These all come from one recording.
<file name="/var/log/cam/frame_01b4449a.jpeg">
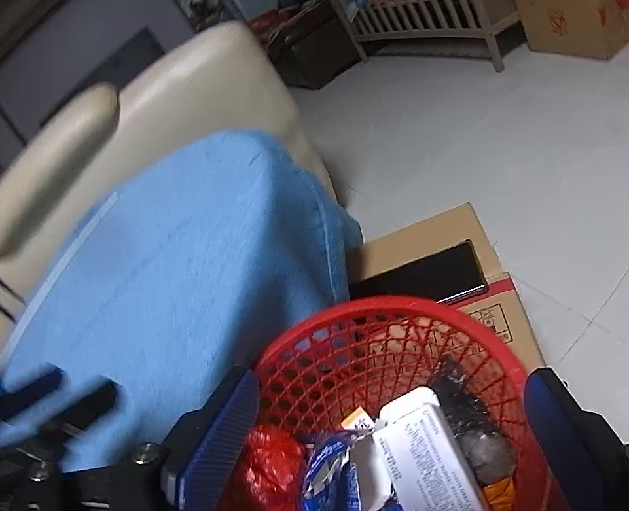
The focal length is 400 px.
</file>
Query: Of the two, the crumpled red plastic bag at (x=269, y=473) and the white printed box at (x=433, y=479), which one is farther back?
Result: the crumpled red plastic bag
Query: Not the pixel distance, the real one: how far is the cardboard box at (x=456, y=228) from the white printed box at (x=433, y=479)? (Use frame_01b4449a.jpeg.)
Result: ~0.333 m
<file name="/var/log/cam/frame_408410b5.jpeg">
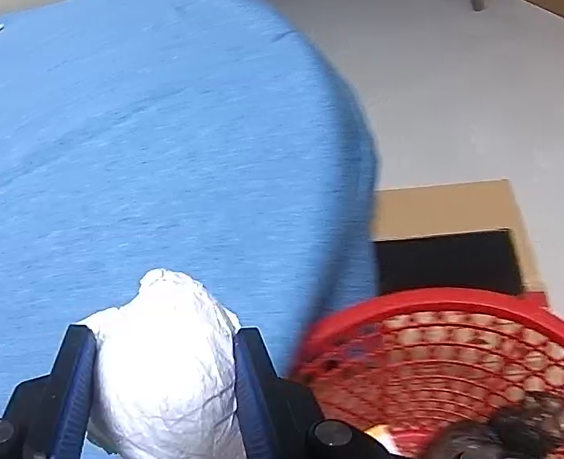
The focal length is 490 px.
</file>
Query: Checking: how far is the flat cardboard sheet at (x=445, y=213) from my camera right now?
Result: ~0.477 m
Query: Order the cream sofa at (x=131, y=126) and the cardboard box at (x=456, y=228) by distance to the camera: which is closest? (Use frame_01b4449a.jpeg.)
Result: the cardboard box
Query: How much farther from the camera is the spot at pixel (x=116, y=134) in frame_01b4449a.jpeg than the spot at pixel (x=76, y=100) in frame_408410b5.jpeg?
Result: 0.445 m
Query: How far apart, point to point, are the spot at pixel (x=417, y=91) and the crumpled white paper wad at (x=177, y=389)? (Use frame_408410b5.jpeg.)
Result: ~1.430 m
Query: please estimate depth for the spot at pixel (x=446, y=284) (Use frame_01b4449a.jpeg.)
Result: ~0.426 m
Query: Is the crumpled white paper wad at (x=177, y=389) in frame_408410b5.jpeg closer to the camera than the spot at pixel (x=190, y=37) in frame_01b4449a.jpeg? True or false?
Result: true
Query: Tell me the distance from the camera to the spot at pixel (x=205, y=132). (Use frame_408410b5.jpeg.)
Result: ~0.334 m
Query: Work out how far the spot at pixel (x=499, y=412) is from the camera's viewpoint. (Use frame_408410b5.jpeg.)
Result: ~0.281 m
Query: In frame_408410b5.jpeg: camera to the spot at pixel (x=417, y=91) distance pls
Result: ~1.393 m
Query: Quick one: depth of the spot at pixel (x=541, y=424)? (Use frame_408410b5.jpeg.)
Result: ~0.252 m
